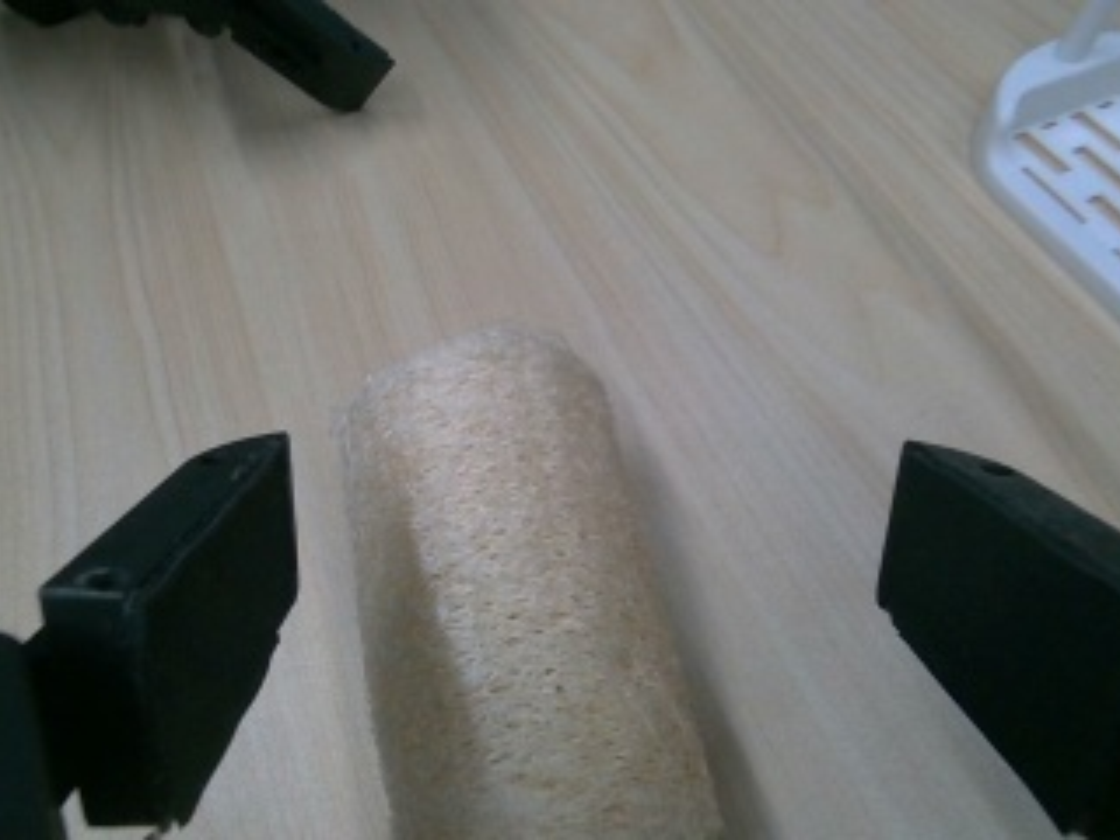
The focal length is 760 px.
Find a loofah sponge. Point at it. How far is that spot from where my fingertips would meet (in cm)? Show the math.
Where the fingertips would meet: at (573, 464), depth: about 11.2 cm
Loofah sponge: at (537, 740), depth: about 9.4 cm
Ahead = object depth - fingertip depth = 9.4 - 11.2 = -1.8 cm
Right of the fingertips: about -0.6 cm
Down from the fingertips: about 3.3 cm
Total distance = sqrt(ahead^2 + right^2 + down^2) = sqrt((-1.8)^2 + (-0.6)^2 + 3.3^2) = 3.8 cm
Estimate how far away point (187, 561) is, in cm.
6.8
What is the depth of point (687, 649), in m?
0.145
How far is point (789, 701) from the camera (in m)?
0.139
